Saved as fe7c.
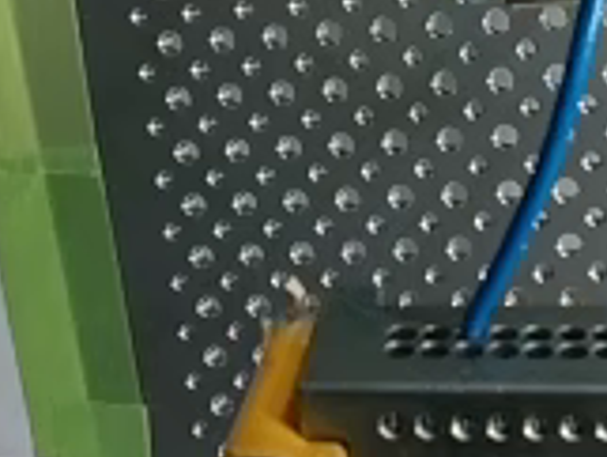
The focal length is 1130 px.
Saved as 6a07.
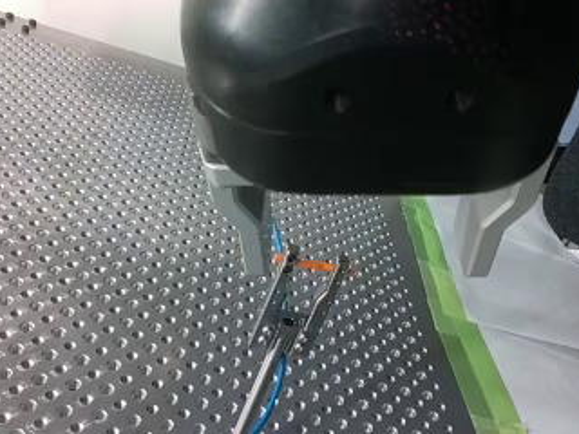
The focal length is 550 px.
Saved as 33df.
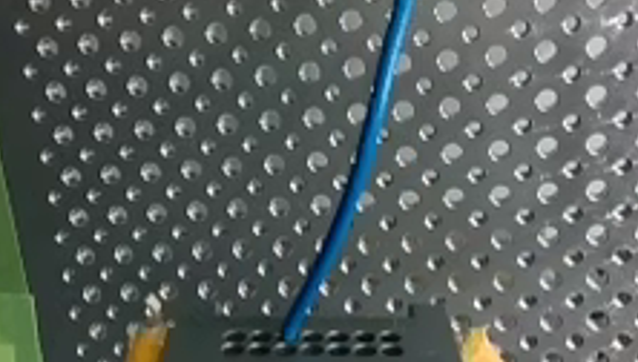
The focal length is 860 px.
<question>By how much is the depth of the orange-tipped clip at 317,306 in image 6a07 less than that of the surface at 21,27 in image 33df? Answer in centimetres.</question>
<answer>13.8 centimetres</answer>
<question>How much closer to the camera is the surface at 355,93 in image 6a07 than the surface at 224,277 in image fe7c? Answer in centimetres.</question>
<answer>36.3 centimetres</answer>
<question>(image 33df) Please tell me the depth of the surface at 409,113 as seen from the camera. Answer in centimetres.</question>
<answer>roughly 38.4 centimetres</answer>
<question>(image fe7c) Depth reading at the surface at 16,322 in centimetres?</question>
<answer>roughly 47.6 centimetres</answer>
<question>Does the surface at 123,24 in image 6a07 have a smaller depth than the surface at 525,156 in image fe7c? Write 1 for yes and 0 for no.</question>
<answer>0</answer>
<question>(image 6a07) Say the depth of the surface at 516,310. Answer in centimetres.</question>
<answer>roughly 59.4 centimetres</answer>
